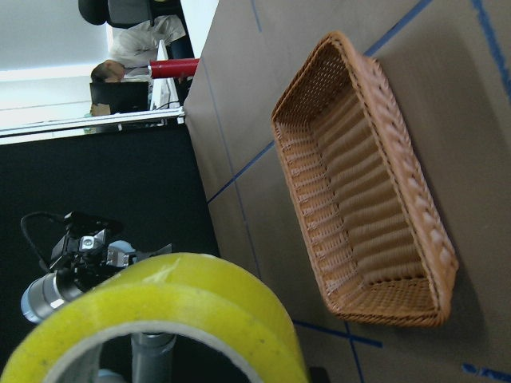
* **the basket long side (centimeters):** 34.1
* **measured distance the basket @ (384, 262) to the tape @ (200, 297) (centimeters):** 45.8
* **the basket z-depth (centimeters):** 50.6
* **the tape distance from viewpoint (centimeters):** 9.5
